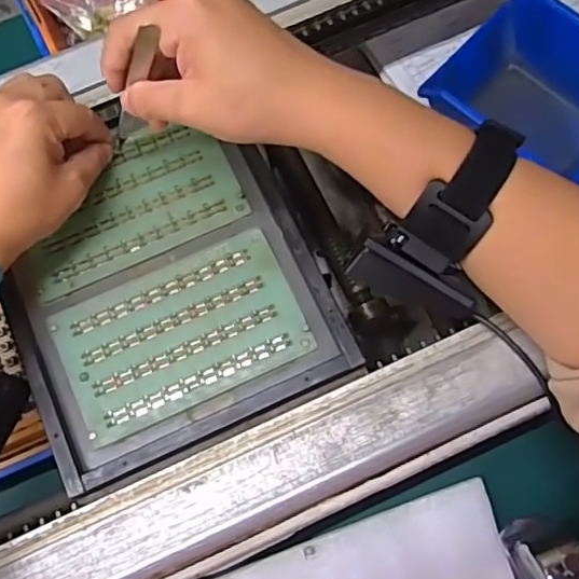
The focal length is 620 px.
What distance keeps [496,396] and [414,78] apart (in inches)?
11.86

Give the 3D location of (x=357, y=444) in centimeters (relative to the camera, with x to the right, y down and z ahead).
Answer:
(3.6, 8.3, 33.1)

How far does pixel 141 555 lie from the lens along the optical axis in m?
0.315

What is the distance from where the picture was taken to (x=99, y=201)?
0.391 meters

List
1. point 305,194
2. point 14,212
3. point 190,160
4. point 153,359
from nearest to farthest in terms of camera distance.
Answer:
point 14,212
point 153,359
point 190,160
point 305,194

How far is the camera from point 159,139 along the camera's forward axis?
15.80 inches

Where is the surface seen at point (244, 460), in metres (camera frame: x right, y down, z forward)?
(-0.024, 0.092, 0.329)

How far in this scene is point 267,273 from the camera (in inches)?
14.64

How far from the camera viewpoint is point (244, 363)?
1.165 feet

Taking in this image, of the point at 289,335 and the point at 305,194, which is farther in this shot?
the point at 305,194

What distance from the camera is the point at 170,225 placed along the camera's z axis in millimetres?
381

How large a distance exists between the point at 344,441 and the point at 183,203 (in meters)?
0.174

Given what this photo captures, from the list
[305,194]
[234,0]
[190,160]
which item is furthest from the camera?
[305,194]

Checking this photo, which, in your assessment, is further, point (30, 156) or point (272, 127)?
point (30, 156)

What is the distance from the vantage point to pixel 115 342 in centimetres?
36.1

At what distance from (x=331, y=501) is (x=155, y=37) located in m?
0.248

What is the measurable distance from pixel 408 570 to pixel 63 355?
0.791 ft

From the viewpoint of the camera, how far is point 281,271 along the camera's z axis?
373 millimetres

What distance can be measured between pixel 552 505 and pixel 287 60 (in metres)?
0.315

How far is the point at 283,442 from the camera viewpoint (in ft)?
1.089

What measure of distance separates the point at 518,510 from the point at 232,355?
22.1 cm

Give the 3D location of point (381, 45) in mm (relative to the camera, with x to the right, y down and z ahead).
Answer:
(77, -205, 531)

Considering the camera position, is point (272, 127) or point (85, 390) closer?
point (272, 127)
